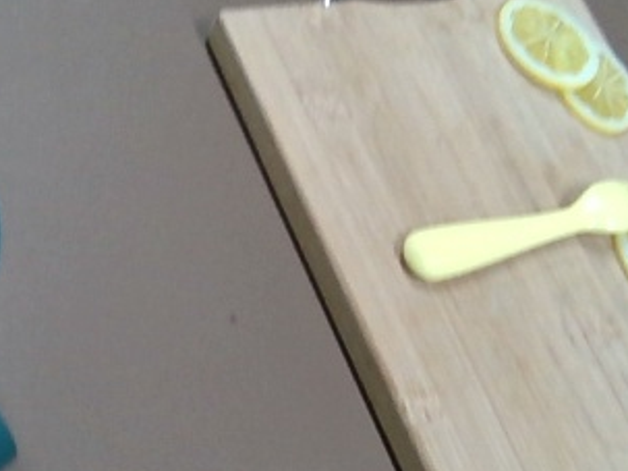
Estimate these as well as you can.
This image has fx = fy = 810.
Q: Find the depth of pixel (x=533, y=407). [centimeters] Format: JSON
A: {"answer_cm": 33.7}
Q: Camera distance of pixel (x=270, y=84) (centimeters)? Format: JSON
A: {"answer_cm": 34.4}
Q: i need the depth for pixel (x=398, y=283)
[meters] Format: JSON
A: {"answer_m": 0.331}
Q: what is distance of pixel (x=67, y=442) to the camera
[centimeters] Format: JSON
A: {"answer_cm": 25.4}
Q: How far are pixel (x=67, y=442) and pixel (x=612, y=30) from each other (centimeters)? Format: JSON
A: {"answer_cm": 40.7}
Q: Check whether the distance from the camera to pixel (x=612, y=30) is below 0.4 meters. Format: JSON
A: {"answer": false}
